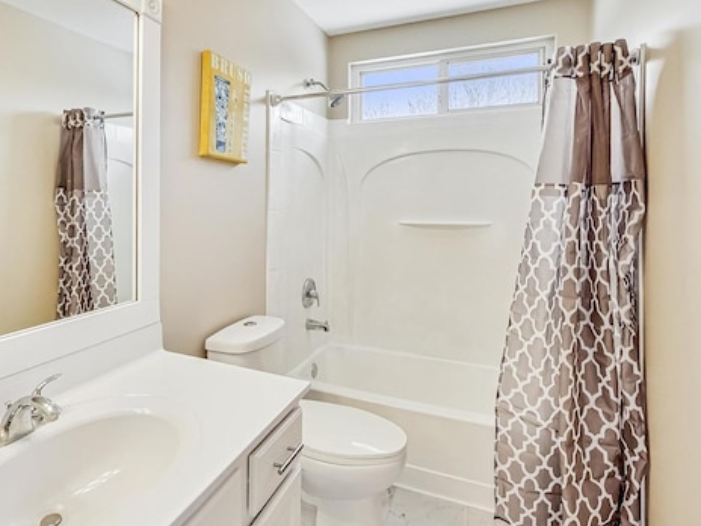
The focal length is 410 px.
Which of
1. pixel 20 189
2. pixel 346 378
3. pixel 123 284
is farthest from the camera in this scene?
pixel 346 378

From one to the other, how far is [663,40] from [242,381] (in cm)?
165

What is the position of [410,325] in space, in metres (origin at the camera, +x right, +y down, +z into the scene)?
(0.38, 0.42, 2.85)

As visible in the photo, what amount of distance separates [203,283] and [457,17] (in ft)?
7.45

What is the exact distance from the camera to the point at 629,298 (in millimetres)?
1544

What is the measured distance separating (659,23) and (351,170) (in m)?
1.75

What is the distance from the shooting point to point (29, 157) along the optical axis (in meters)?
0.90

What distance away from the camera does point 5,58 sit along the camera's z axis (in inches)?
32.9

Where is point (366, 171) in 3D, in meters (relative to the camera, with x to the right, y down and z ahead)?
(0.09, -0.63, 2.84)

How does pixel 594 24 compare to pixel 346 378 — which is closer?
pixel 594 24

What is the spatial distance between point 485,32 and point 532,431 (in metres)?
2.23

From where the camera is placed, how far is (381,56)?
9.02 ft

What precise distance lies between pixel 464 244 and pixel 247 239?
4.79 ft

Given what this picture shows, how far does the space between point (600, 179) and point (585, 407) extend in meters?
0.82

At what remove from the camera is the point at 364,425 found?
66.1 inches

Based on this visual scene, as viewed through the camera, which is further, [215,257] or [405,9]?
[405,9]

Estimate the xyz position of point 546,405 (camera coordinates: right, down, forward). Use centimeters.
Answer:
(76, 56, 176)

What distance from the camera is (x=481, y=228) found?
267 centimetres

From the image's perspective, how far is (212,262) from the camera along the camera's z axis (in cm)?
162

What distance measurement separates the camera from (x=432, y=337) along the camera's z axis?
2.80 metres

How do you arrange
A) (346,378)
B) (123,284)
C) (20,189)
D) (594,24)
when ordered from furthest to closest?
(346,378) > (594,24) > (123,284) > (20,189)

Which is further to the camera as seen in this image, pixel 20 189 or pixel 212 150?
pixel 212 150

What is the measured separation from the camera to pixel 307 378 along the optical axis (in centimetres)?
241
